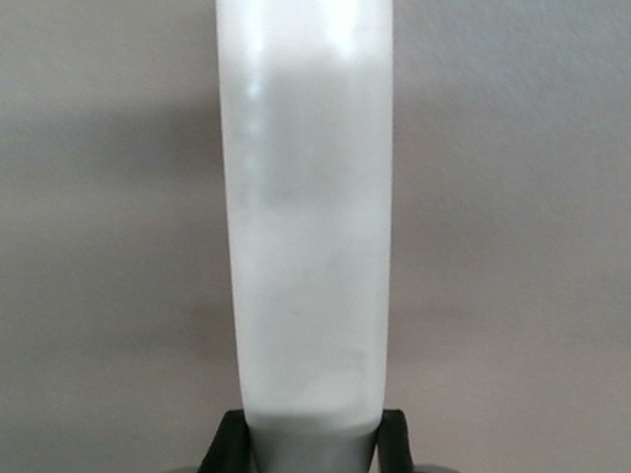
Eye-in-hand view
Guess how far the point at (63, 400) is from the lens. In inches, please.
10.8 in
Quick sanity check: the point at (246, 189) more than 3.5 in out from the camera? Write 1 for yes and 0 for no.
1
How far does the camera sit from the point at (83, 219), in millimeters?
250 mm
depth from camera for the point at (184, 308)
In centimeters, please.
25.5 cm
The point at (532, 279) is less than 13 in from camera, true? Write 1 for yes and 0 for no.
1
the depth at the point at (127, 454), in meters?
0.279 m
